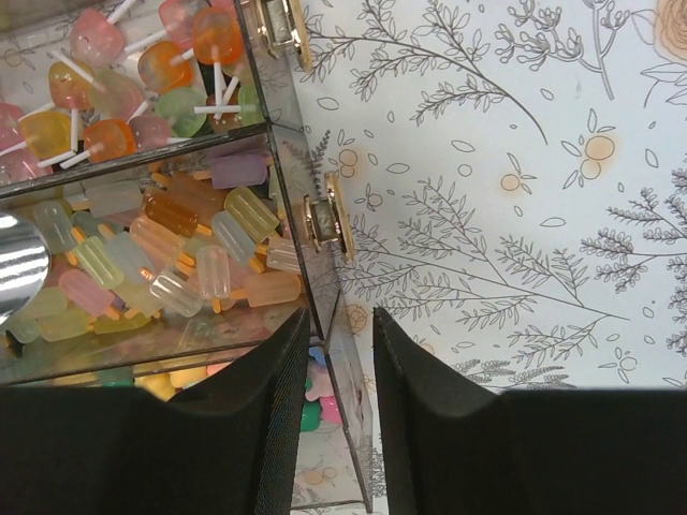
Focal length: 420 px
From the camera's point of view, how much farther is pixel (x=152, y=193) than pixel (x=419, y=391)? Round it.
14 centimetres
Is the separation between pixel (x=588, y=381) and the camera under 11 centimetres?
No
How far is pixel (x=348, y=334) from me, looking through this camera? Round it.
21 centimetres
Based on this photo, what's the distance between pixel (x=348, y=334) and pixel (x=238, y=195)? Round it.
9 centimetres
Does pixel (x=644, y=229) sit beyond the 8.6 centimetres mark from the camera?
Yes
